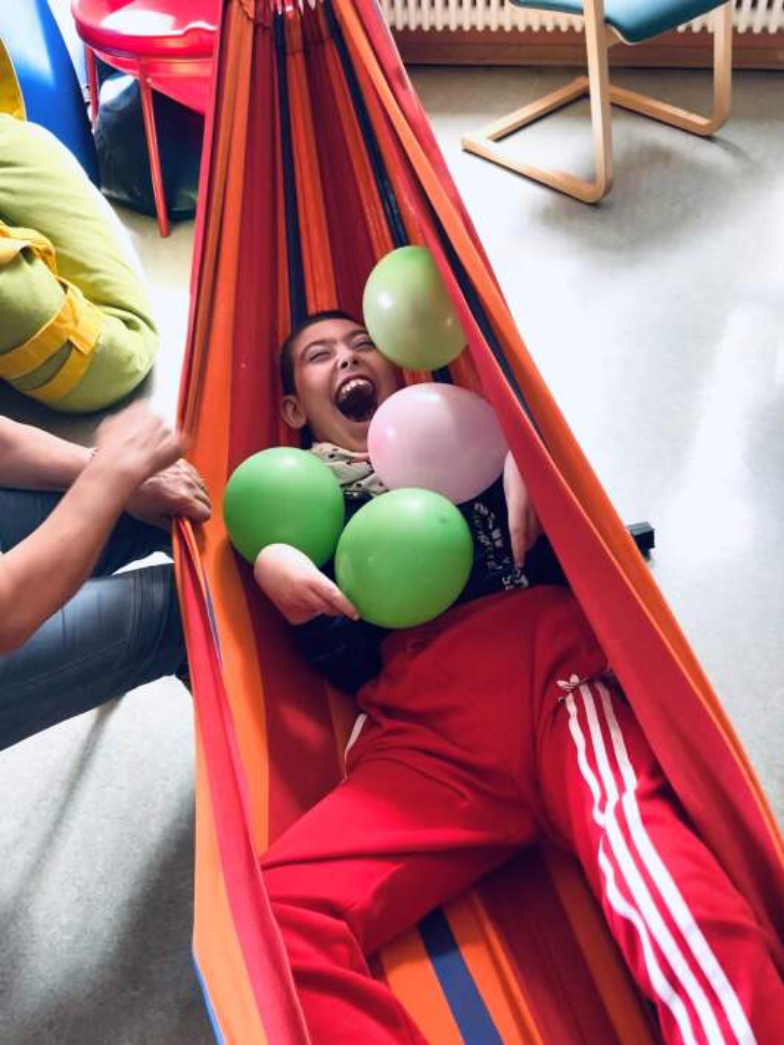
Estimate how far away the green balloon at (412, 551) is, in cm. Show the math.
Endpoints: (402, 488), (402, 630)
Actual size: about 16.7 cm
Apparent size = 630 - 488 = 142 px
Focal length: about 1100 px
Distance from the camera = focal length * actual size / apparent size = 1100 * 16.7 / 142 = 129.4 cm
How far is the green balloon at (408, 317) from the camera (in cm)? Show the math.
Endpoints: (385, 255), (434, 372)
Actual size: about 16.5 cm
Apparent size = sqrt((434 - 385)^2 + (372 - 255)^2) = 127 px
Distance from the camera = focal length * actual size / apparent size = 1100 * 16.5 / 127 = 142.9 cm
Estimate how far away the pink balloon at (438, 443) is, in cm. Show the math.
Endpoints: (367, 445), (507, 446)
Actual size: about 17.9 cm
Apparent size = sqrt((507 - 367)^2 + (446 - 445)^2) = 140 px
Distance from the camera = focal length * actual size / apparent size = 1100 * 17.9 / 140 = 140.6 cm
